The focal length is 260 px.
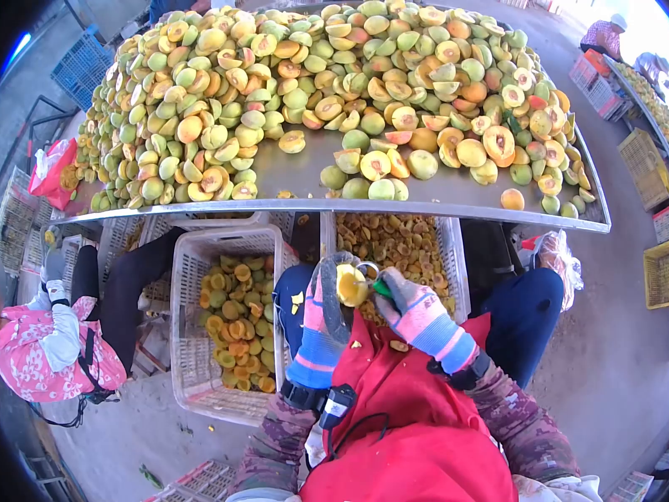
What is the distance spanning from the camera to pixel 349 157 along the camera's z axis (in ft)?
1.543

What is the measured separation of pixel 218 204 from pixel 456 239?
22.24 inches

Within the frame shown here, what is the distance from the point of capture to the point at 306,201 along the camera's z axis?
481 millimetres

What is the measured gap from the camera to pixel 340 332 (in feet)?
1.021

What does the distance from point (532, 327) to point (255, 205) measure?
560mm

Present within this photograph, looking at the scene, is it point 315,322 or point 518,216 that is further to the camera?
point 518,216

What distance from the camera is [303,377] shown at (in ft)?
0.968

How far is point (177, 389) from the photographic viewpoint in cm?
57.9

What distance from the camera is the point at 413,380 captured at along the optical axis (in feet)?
1.316

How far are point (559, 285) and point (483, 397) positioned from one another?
0.276m

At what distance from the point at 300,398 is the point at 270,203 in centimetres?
35.3

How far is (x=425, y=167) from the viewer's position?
489mm

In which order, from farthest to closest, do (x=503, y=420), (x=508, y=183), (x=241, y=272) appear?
(x=241, y=272)
(x=508, y=183)
(x=503, y=420)

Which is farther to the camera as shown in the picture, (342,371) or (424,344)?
(342,371)

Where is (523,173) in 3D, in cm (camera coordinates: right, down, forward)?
(43.5, -18.5, 46.0)

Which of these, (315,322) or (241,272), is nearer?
(315,322)

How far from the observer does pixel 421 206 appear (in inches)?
17.37

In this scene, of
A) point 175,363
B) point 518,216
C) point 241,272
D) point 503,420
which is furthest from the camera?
point 241,272

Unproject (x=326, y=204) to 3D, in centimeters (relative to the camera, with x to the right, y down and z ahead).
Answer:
(-1.5, -8.6, 47.3)

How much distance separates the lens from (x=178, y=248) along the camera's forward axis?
0.693 metres

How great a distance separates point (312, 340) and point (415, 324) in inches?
4.99

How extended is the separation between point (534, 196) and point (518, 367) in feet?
1.352

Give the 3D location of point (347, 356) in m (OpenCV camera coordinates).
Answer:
(0.023, 0.199, 0.459)
